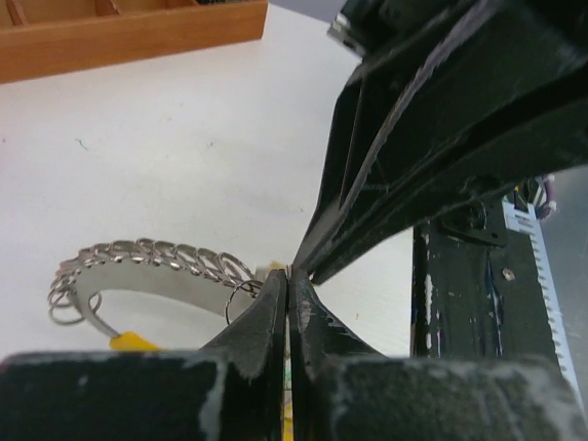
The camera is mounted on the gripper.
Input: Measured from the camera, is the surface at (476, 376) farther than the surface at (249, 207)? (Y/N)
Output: N.
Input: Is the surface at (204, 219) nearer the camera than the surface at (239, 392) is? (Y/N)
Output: N.
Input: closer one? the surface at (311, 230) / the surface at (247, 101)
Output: The surface at (311, 230).
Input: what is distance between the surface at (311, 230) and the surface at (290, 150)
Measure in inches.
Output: 9.8 in.
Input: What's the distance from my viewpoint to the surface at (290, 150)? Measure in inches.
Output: 15.8 in.
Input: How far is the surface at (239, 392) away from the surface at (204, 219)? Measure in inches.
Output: 11.5 in.
